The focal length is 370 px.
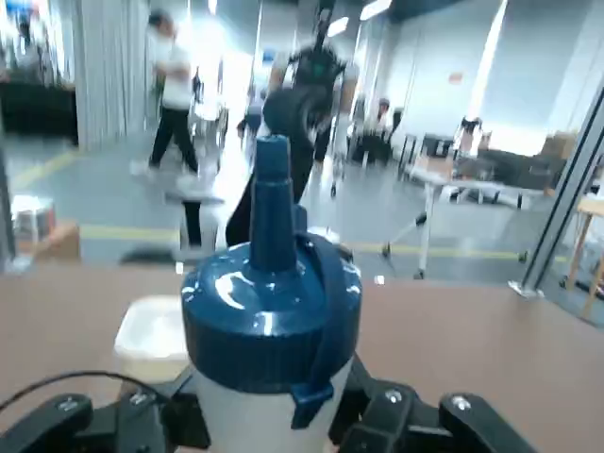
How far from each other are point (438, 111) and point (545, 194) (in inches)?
149.88

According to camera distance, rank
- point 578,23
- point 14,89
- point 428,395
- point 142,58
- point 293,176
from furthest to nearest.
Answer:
point 142,58
point 14,89
point 578,23
point 293,176
point 428,395

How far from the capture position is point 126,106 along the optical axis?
617.0cm

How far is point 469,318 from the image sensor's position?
2.441ft

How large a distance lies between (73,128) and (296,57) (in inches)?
165.50

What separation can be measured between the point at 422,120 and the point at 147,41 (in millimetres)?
5074

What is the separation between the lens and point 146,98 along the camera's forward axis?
6.846 metres

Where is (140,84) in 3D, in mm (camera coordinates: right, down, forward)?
(-2959, -2624, 6510)

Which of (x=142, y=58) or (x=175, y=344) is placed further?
(x=142, y=58)

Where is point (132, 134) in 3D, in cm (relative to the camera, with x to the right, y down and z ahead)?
(-313.2, -174.5, 659.8)

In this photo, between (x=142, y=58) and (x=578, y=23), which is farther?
(x=142, y=58)

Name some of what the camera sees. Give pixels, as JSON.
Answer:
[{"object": "person", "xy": [175, 94]}, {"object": "sauce bottle", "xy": [269, 321]}]

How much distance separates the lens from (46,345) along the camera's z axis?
501 mm

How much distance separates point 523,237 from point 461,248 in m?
0.704

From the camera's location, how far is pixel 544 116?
14.183 ft

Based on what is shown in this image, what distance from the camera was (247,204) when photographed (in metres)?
1.378

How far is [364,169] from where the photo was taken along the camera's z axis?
238.44 inches

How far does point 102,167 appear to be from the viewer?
170.99 inches
